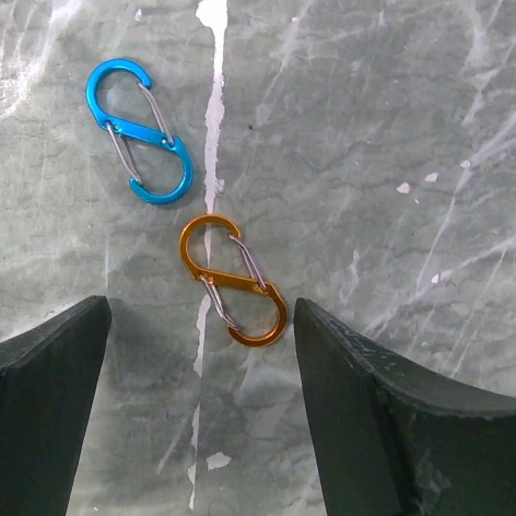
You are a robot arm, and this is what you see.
What's the spacing between the jaw tips and the orange S-shaped clip at (212, 278)? Round it.
Answer: 0.01 m
how far left or right do the fingers have to go to be in line with the blue clip at (161, 138)
Round it.
Answer: left 0.02 m
how far till the fingertips are even with the blue clip at (161, 138)
Round it.
Answer: 0.04 m
